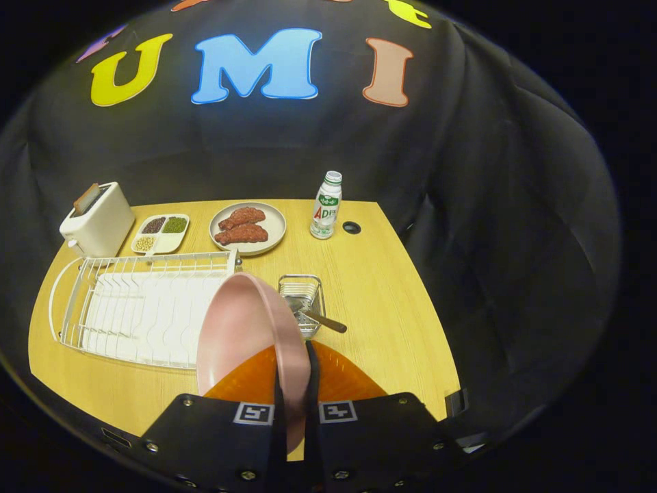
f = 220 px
the light wooden desk seen at (392, 302) → the bottle seen at (327, 205) length: 11 inches
the light wooden desk seen at (392, 302) range from camera: 18 inches
distance from the round pink plate seen at (241, 336) to the surface at (232, 126): 24 inches
the bottle seen at (327, 205)-the surface at (430, 132) closer to camera: The bottle seen at (327, 205)
